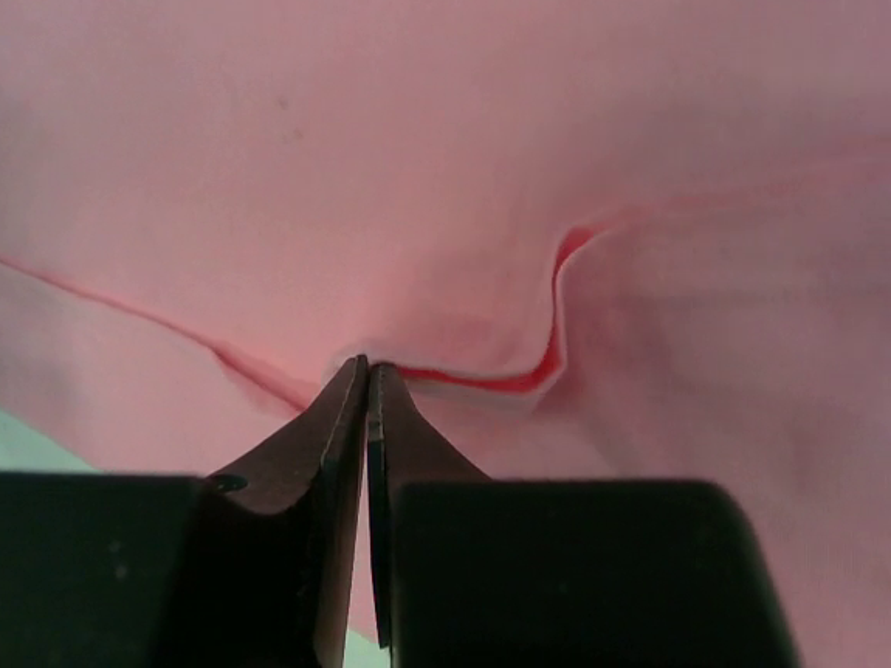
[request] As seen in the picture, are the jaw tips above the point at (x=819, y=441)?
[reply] yes
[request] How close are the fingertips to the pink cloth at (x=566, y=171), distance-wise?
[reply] roughly 7.5 cm
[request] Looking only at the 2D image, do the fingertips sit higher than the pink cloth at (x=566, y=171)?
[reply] no
